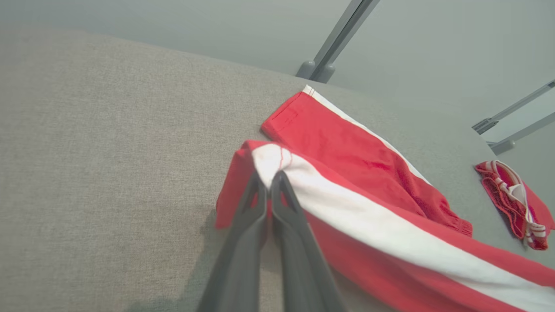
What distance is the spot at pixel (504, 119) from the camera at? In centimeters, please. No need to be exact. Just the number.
105
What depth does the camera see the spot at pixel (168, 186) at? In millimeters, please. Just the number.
216
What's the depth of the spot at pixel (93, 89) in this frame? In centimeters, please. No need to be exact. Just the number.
24
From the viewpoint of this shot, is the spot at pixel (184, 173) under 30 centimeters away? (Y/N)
Y
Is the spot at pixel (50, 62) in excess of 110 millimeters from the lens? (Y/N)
Y
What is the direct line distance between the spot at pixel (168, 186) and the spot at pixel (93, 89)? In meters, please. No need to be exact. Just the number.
0.14
